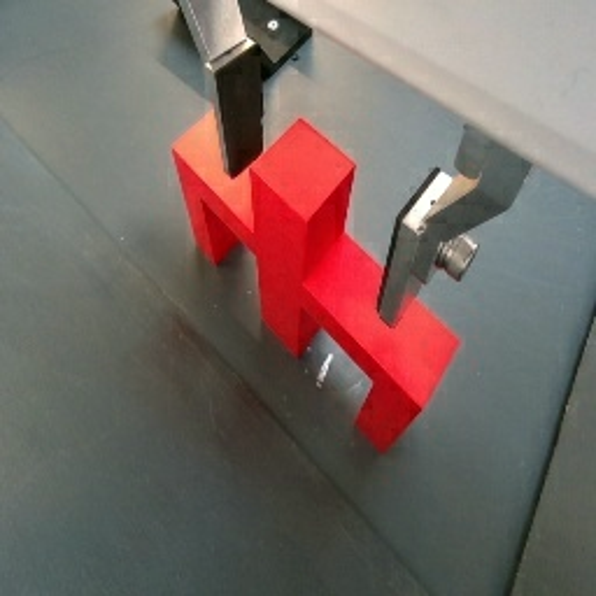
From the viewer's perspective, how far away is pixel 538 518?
0.182 metres

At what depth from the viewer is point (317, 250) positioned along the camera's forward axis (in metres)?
0.157

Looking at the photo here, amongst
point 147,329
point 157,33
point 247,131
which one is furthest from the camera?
point 157,33

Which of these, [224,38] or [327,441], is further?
[327,441]

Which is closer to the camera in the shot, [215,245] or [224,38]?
[224,38]

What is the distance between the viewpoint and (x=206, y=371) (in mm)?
196

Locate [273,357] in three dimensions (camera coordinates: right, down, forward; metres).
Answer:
(-0.011, 0.027, 0.221)

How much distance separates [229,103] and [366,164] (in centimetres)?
15.6

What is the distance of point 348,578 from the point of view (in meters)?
0.158

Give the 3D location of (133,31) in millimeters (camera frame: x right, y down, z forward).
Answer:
(-147, -187, 336)

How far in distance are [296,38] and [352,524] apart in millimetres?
299

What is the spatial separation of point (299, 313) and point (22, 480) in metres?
0.125

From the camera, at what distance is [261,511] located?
157 mm

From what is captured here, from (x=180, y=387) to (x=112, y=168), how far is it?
164mm

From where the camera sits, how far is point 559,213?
0.266 m

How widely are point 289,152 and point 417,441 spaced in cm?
14.0

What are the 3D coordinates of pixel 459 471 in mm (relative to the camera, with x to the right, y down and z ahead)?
(93, 72, 198)

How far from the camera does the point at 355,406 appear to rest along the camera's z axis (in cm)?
21.1

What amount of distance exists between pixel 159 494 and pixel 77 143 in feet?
0.770

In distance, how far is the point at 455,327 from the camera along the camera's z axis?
0.756 ft

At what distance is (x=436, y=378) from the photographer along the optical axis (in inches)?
5.76

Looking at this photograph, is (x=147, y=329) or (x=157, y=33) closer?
(x=147, y=329)

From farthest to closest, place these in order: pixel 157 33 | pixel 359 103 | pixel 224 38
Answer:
pixel 157 33
pixel 359 103
pixel 224 38
